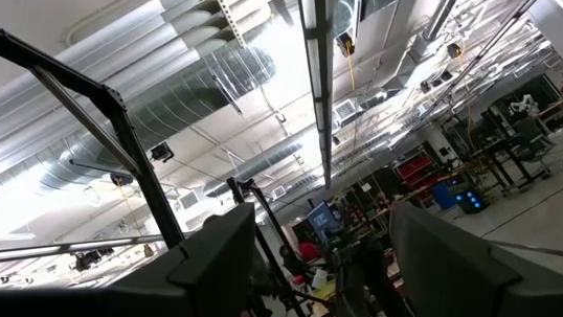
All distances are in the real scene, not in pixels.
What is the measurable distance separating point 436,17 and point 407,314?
15.044 feet

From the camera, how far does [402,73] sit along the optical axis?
5.354m

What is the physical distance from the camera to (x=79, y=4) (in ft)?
6.013

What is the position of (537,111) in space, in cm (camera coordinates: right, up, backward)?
(397.3, 73.1, -508.2)

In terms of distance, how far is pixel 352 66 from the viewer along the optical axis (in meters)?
4.667

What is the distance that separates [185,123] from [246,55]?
833 millimetres

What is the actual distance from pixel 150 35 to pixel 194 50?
1.178ft

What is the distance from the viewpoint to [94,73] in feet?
6.415

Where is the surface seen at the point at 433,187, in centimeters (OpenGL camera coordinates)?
(248.9, -47.8, -544.7)

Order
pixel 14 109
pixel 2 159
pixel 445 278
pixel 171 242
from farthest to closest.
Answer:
pixel 2 159, pixel 14 109, pixel 171 242, pixel 445 278

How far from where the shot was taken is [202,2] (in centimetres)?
188.3

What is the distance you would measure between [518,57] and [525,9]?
95.5 cm

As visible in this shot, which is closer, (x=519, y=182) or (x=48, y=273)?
(x=48, y=273)

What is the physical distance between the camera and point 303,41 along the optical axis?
2.257m

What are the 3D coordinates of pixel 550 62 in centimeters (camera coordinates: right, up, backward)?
(412.5, 147.3, -499.9)

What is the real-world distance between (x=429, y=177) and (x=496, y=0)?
2704 millimetres

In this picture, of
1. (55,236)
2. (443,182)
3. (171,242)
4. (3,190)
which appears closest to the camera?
(171,242)

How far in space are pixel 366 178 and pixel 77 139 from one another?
4139 millimetres

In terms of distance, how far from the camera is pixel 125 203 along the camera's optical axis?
413.9cm

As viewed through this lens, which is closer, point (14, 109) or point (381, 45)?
point (14, 109)

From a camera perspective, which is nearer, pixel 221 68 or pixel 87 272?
pixel 221 68

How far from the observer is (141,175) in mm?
773

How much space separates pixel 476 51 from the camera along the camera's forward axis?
5099 millimetres
